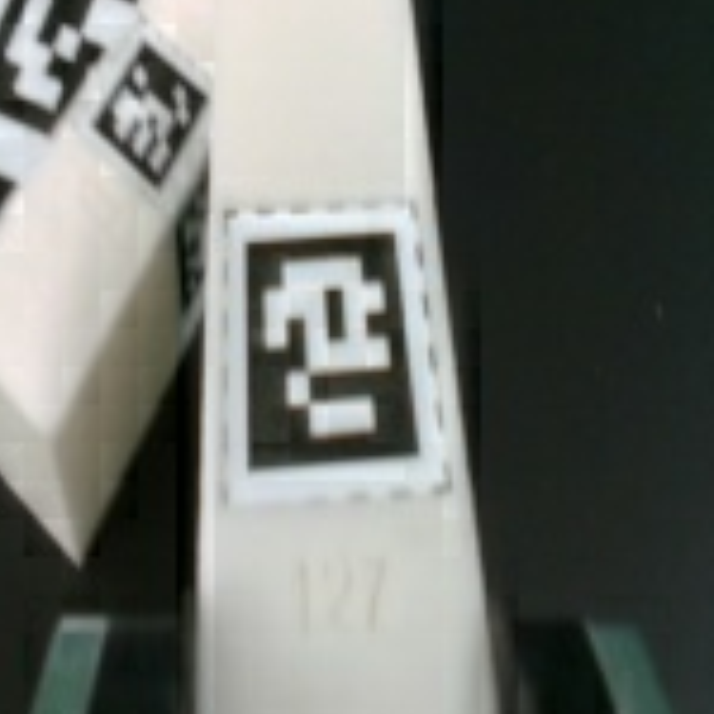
[request] Is the spot at <578, 287> less than 8 centimeters from the camera? Answer yes or no.
[reply] no
[request] Need to know the nearer one: the spot at <611, 302> or the spot at <11, 311>. Reply in plain English.
[reply] The spot at <11, 311> is closest.
[request] Who's farther from the camera here, the spot at <516, 426> or the spot at <540, 102>? Reply in plain English.
[reply] I'd go with the spot at <540, 102>.
[request] Does the gap between the lens and the spot at <21, 540> exceed 35 centimeters? Answer yes or no.
[reply] no
[request] How far away from the viewer does the spot at <706, 311> sit? Reply in plain English.
[reply] That's 20.7 centimeters.
